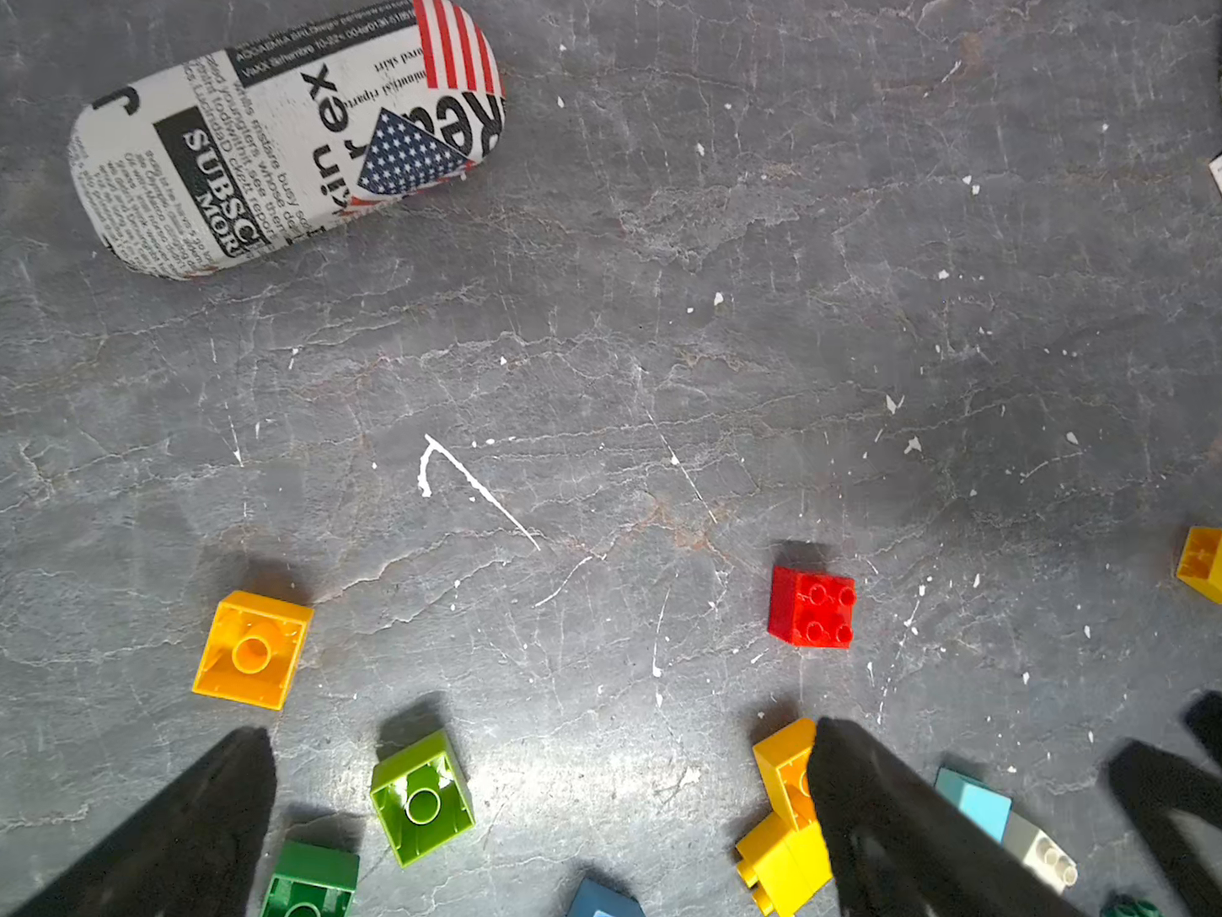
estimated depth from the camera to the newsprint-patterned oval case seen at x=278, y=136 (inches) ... 8
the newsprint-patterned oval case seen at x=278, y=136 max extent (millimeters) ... 158
